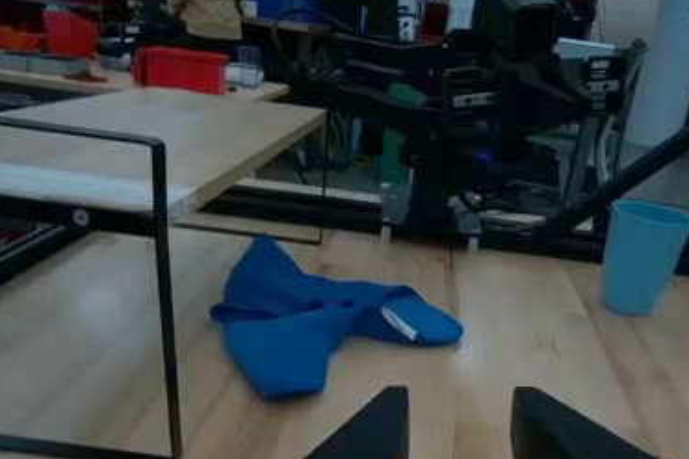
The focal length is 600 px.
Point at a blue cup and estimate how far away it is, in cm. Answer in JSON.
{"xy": [649, 227], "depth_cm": 57.2}
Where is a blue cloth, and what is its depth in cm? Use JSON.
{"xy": [290, 313], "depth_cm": 49.4}
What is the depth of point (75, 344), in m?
0.440
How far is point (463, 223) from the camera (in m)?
0.704
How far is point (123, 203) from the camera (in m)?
0.279
